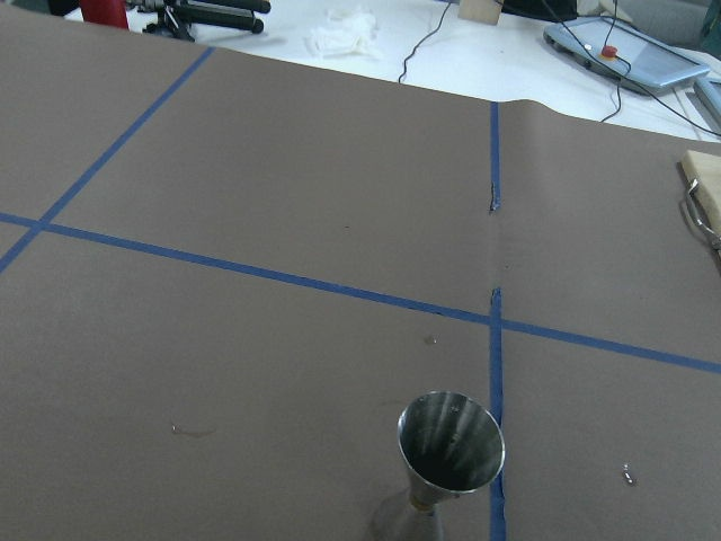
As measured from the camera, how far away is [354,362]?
0.395 metres

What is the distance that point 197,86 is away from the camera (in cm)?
65.8

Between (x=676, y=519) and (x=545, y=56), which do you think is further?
(x=545, y=56)

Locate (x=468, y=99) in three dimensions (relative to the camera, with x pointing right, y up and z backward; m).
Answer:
(0.146, 0.237, -0.714)

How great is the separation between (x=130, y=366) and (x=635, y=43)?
1228mm

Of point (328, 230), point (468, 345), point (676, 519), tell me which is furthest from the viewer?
point (328, 230)

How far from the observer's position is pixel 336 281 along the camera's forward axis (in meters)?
0.450

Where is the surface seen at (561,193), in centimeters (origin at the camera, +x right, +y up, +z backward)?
(22.2, 8.9, -58.1)

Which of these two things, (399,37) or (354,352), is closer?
(354,352)

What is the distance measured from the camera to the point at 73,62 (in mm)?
666

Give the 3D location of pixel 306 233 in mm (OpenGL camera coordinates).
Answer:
(-51, 37, -489)

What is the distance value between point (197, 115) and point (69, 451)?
1.353 ft

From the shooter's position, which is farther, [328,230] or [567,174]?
[567,174]

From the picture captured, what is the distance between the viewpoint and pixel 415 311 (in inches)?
17.19

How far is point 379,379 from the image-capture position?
0.386 m

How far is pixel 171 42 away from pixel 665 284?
69.2 cm

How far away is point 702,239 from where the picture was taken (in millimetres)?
549

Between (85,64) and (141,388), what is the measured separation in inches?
19.85

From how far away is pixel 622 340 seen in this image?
17.25 inches

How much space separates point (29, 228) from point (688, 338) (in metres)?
0.579

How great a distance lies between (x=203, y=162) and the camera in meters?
0.549

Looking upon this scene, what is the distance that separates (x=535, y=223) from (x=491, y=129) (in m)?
0.183

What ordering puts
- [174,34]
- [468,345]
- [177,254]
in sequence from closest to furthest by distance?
[468,345] → [177,254] → [174,34]
